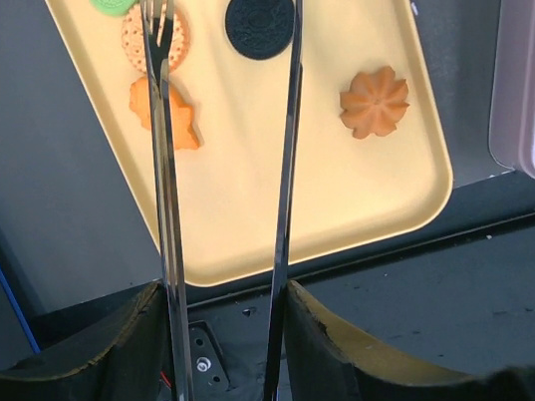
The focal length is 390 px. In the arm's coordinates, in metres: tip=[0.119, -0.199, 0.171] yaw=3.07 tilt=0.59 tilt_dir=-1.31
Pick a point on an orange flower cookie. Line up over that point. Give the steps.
Orange flower cookie: at (374, 105)
Spot straight below the gripper: (271, 201)
Offset right in the picture ≈ 0.066 m
Offset up in the picture ≈ 0.069 m
Picture right, in the arm's axes = (cos(yaw), sin(yaw)) = (cos(3.07), sin(3.07)) = (-0.997, 0.072)
Picture up, in the arm's axes = (-sin(yaw), cos(yaw)) = (-0.072, -0.997)
Move = offset right * picture right + offset up * picture up = 0.066 * (-0.997, 0.072) + 0.069 * (-0.072, -0.997) = (-0.071, -0.064) m
Goal = tip + move = (0.119, -0.199) + (-0.071, -0.064) = (0.048, -0.263) m
Distance to move = sqrt((-0.071)^2 + (-0.064)^2) = 0.096 m
Already lined up (within 0.02 m)? 0.096 >= 0.02, so no
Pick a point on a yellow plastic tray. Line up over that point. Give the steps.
Yellow plastic tray: at (374, 189)
Spot straight below the gripper: (271, 201)
Offset right in the picture ≈ 0.072 m
Offset up in the picture ≈ 0.012 m
Picture right, in the arm's axes = (cos(yaw), sin(yaw)) = (cos(3.07), sin(3.07)) = (-0.997, 0.072)
Picture up, in the arm's axes = (-sin(yaw), cos(yaw)) = (-0.072, -0.997)
Move = offset right * picture right + offset up * picture up = 0.072 * (-0.997, 0.072) + 0.012 * (-0.072, -0.997) = (-0.073, -0.007) m
Goal = tip + move = (0.119, -0.199) + (-0.073, -0.007) = (0.046, -0.206) m
Distance to move = sqrt((-0.073)^2 + (-0.007)^2) = 0.073 m
Already lined up (within 0.02 m)? 0.073 >= 0.02, so no
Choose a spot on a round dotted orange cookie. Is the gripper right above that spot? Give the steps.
Round dotted orange cookie: at (133, 27)
Spot straight below the gripper: (271, 201)
Offset right in the picture ≈ -0.097 m
Offset up in the picture ≈ 0.122 m
Picture right, in the arm's axes = (cos(yaw), sin(yaw)) = (cos(3.07), sin(3.07)) = (-0.997, 0.072)
Picture up, in the arm's axes = (-sin(yaw), cos(yaw)) = (-0.072, -0.997)
Move = offset right * picture right + offset up * picture up = -0.097 * (-0.997, 0.072) + 0.122 * (-0.072, -0.997) = (0.088, -0.129) m
Goal = tip + move = (0.119, -0.199) + (0.088, -0.129) = (0.207, -0.328) m
Distance to move = sqrt(0.088^2 + (-0.129)^2) = 0.156 m
Lined up (within 0.02 m)? 0.156 >= 0.02, so no
